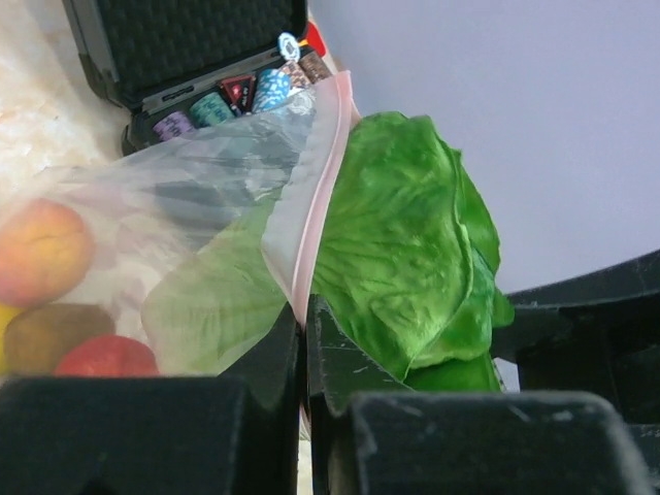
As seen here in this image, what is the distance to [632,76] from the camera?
56.9 cm

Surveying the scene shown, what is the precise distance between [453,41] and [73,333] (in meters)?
0.652

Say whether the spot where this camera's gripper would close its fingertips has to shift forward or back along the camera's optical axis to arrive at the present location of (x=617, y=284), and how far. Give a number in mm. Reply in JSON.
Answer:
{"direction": "forward", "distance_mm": 46}

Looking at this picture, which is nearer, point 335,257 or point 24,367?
point 335,257

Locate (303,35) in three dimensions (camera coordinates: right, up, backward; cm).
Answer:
(-3.7, 29.3, -61.2)

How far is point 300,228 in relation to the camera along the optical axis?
0.494 feet

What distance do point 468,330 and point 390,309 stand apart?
0.039 meters

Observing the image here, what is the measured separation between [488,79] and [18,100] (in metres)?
0.605

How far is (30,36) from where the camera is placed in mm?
412

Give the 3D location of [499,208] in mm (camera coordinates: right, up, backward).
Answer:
(268, 61, -721)

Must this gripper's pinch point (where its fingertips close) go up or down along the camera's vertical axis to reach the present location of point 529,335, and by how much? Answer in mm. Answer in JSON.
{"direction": "down", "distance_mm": 23}

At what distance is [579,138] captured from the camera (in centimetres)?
62.5

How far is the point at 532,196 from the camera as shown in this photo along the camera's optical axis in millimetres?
684

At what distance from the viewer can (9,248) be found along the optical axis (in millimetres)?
332

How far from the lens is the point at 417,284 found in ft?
0.537

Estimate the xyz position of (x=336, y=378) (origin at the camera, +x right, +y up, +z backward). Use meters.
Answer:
(0.001, -0.024, -0.082)

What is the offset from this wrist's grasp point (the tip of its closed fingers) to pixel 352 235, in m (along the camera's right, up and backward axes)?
(0.016, 0.024, -0.017)

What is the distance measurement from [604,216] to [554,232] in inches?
2.75

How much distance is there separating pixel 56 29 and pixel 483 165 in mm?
599

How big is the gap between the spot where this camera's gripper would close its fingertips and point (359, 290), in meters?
0.021

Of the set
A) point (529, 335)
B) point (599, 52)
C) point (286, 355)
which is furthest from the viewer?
point (599, 52)

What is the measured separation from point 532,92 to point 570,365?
53.8 cm

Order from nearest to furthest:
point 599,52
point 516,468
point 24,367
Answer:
1. point 516,468
2. point 24,367
3. point 599,52

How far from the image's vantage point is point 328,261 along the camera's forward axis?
0.531ft

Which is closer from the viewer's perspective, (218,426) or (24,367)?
(218,426)

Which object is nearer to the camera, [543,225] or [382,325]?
[382,325]

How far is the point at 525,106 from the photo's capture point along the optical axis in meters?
0.656
